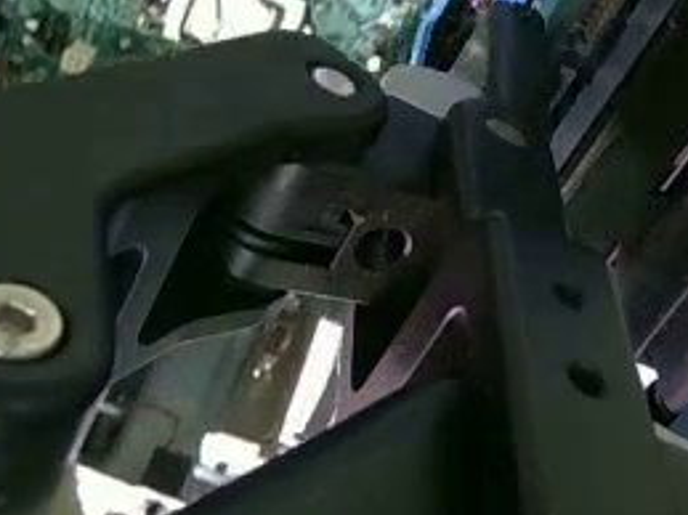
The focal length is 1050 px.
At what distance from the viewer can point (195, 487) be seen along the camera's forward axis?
1.403ft

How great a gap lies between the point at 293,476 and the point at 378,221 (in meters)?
0.04

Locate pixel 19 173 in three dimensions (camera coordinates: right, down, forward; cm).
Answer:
(-2.4, -0.7, 8.5)

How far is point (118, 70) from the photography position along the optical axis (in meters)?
0.10

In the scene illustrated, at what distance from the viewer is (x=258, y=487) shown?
0.07m

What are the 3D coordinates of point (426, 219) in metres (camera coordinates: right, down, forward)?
(0.009, -0.004, 0.114)

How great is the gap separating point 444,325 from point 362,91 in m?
0.03

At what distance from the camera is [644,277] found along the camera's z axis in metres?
0.14

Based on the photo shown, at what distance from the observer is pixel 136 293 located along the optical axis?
0.10 meters

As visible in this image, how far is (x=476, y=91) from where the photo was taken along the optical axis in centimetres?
13.1

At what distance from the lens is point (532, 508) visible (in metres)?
0.07

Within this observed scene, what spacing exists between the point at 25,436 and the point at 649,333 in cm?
8.8

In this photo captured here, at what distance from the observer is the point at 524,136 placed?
117 millimetres

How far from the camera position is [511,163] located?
11.0cm

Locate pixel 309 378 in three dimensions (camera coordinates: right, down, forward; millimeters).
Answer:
(-14, 55, 501)

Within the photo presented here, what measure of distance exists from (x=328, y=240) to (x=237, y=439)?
0.35 metres
